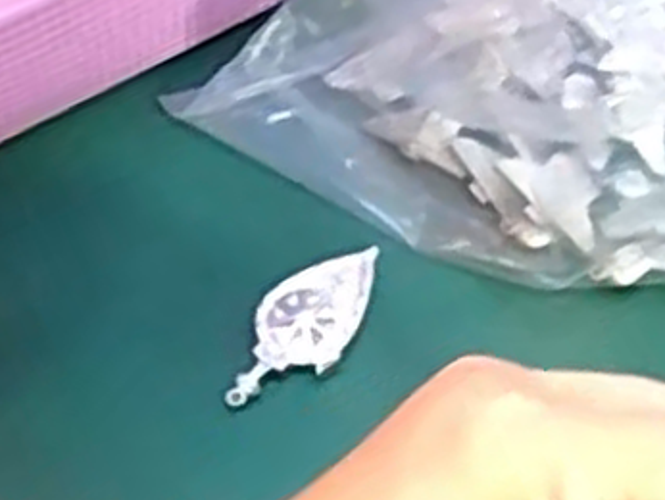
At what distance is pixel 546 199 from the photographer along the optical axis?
389mm

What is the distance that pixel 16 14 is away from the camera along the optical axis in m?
0.347

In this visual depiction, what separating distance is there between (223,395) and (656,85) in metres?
0.158

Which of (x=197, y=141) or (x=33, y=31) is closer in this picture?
(x=33, y=31)

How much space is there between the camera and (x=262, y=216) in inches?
15.73

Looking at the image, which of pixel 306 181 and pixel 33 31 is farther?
pixel 306 181

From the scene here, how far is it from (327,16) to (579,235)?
0.114 m

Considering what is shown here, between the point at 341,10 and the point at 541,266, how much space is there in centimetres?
11.2

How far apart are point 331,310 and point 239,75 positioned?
0.090 m

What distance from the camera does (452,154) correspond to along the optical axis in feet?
1.347

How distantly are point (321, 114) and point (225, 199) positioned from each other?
0.138 ft

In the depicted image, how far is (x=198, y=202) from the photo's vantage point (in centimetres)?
40.7

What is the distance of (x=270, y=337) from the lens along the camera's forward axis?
0.374 meters

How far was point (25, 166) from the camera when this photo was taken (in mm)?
425

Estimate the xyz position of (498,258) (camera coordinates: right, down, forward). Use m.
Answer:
(0.048, 0.002, 0.391)

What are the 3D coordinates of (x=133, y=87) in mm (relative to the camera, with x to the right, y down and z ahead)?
(-62, -51, 434)

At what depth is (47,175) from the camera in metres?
0.421

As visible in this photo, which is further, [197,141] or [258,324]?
[197,141]

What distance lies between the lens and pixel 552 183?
1.288ft

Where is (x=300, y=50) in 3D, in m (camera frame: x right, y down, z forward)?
(-0.010, -0.063, 0.438)
